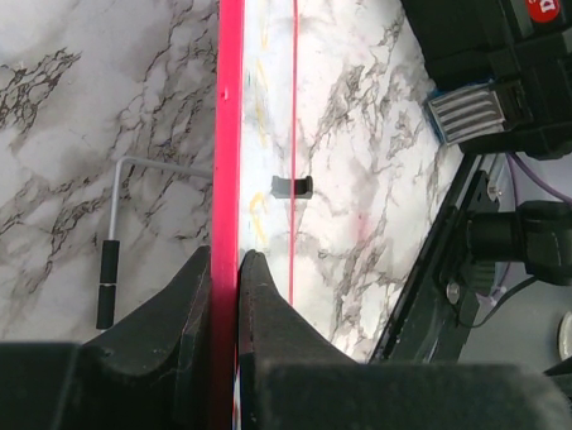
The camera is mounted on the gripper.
Of the surface at x=81, y=77 and the surface at x=393, y=14, the camera is closer to the surface at x=81, y=77.
The camera is separated from the surface at x=162, y=5 by 336 mm.
Compared with the surface at x=129, y=249, the surface at x=548, y=218 is farther from the lens by 250 mm.
From the viewpoint of this photo, the surface at x=66, y=60 is 285 mm away.
The photo places the surface at x=445, y=297 at a depth of 606 mm.
As the crow flies, the surface at x=548, y=218 to the surface at x=393, y=14 is 282 mm.
The direct distance between the surface at x=129, y=249 and the surface at x=162, y=5 works out to 171 mm.
